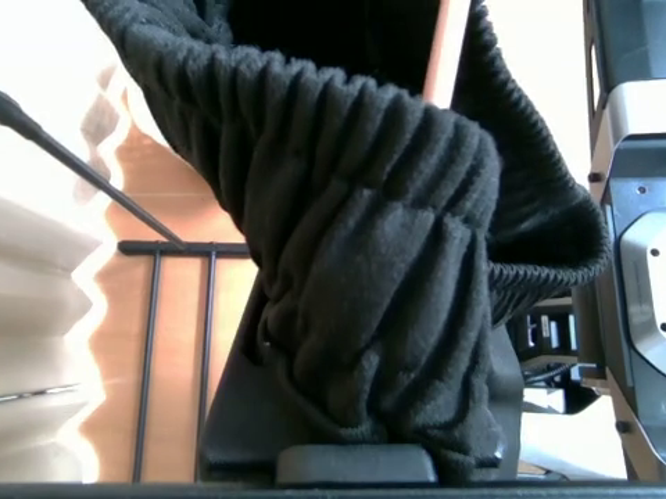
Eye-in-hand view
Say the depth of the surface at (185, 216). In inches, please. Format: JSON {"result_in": 50.8}
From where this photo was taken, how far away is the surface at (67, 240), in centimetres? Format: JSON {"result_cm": 100.9}
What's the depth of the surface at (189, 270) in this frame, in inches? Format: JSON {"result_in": 49.5}
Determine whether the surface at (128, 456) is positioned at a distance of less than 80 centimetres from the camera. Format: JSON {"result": false}
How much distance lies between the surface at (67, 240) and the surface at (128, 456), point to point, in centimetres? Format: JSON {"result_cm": 60.1}
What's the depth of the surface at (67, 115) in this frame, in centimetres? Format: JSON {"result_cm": 102.8}
